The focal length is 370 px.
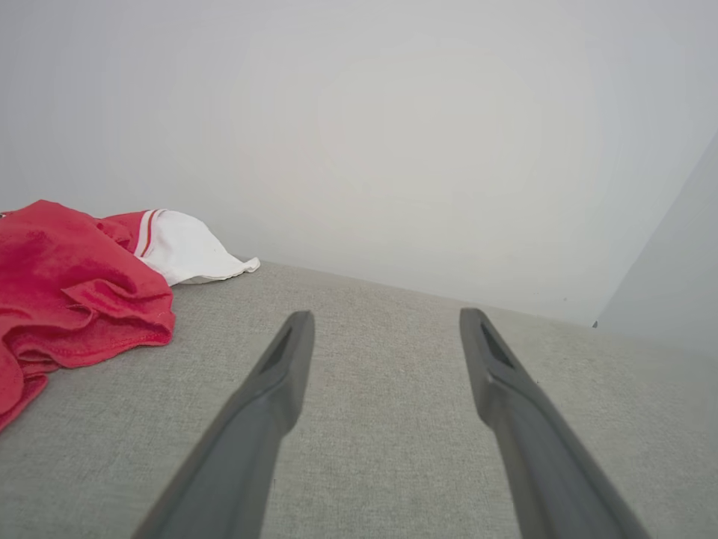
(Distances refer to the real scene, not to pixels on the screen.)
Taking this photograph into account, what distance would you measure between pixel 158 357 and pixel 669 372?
1.886 feet

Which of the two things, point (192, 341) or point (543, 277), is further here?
point (543, 277)

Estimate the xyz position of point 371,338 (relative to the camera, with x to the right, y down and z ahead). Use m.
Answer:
(0.012, 0.066, 0.349)

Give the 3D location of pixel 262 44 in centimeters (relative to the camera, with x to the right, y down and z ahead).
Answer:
(-13.1, -30.7, 52.1)

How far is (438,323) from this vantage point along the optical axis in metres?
0.41

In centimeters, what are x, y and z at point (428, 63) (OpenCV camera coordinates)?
(10.0, -29.8, 53.1)

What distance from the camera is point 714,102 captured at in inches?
21.57

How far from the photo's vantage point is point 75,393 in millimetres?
241

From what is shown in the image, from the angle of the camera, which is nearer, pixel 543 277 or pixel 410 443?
pixel 410 443

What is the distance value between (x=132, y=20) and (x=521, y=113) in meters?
0.56

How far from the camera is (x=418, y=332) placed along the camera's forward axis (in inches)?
14.90

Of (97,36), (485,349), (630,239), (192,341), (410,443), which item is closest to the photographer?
(485,349)

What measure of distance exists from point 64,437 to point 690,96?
872 mm

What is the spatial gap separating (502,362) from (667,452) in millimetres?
354

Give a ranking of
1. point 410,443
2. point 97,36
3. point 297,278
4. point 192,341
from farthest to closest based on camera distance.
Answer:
point 97,36
point 297,278
point 192,341
point 410,443

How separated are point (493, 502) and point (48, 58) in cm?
74.0

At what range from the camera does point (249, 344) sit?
310 millimetres

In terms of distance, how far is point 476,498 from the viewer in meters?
0.22

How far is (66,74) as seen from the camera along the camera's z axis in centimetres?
53.8

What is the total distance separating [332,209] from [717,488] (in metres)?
0.58

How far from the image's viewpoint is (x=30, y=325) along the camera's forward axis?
240 mm

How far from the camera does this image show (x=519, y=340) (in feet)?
1.34
